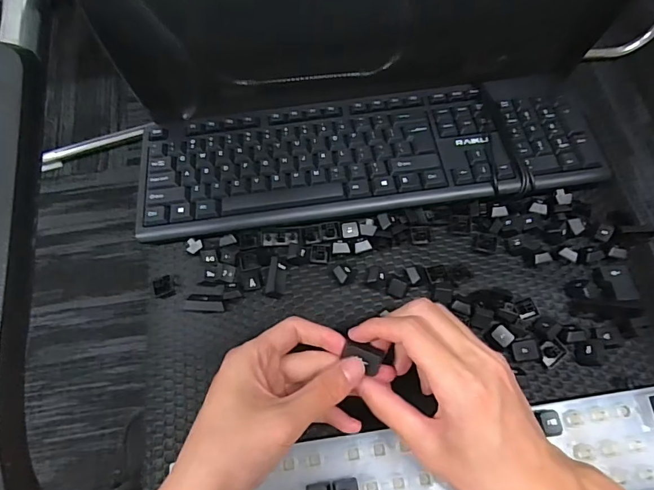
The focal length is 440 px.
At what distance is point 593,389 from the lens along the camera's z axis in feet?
1.165

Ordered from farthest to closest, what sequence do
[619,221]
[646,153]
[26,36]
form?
[646,153], [619,221], [26,36]

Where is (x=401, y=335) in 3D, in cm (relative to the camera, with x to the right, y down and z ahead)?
(4.4, 5.4, 26.3)

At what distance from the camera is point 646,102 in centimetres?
104.2

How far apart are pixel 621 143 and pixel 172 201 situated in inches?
40.06

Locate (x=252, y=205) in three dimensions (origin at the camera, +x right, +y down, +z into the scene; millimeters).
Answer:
(-69, -36, 410)

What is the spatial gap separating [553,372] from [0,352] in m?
0.376

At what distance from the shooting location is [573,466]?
0.260 metres

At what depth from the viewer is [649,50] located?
3.491 feet

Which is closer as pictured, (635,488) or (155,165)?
(635,488)

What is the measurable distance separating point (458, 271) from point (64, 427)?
2.538 feet

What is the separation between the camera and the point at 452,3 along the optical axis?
97.1cm

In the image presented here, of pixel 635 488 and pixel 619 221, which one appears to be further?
pixel 619 221

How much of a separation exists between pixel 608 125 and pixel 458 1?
1.442 feet

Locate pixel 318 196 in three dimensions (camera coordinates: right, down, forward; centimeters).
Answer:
(-0.8, -4.5, 41.1)

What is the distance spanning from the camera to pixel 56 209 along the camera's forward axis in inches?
37.03

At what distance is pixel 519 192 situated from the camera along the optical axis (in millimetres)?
411

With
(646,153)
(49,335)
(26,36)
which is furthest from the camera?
(646,153)

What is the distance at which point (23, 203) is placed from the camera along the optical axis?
8.95 inches

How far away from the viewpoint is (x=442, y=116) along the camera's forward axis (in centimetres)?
44.5

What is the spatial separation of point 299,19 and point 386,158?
72.9 centimetres

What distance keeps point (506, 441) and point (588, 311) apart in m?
0.193

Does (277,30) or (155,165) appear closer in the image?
(155,165)
